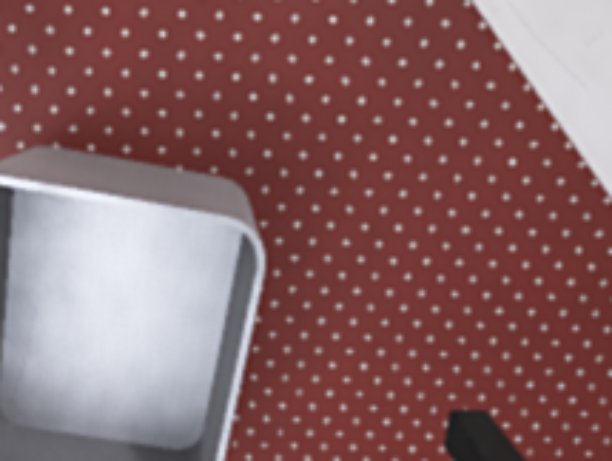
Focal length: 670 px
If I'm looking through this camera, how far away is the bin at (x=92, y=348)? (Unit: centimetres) Roughly 27.1 centimetres from the viewpoint.
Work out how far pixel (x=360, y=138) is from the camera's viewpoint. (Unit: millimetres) Its depth is about 271 millimetres.
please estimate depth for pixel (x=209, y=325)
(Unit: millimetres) It's roughly 276 millimetres from the lens.
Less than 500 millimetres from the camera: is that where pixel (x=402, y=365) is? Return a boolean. True
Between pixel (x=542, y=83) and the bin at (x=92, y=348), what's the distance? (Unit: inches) Looks like 8.0 inches.
